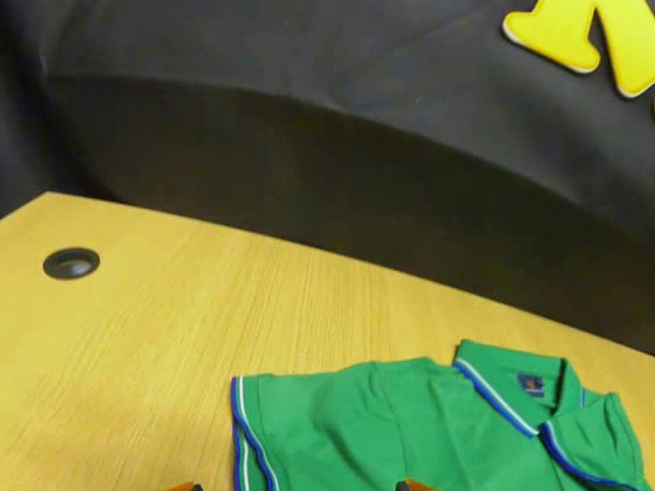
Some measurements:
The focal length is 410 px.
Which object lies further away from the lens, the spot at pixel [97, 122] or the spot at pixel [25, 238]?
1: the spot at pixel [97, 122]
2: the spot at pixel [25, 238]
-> 1
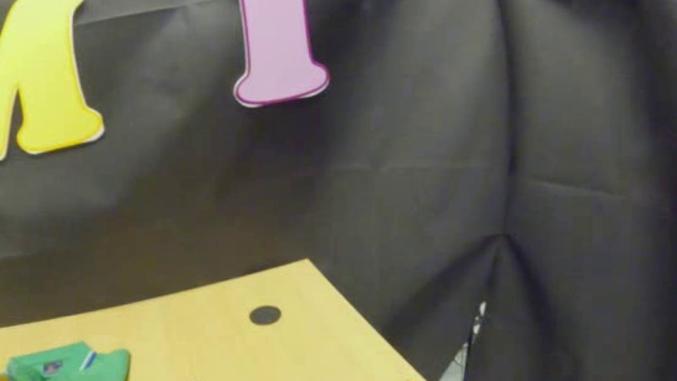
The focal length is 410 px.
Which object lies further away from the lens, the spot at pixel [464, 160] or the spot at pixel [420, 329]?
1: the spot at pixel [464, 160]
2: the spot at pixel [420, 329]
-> 2
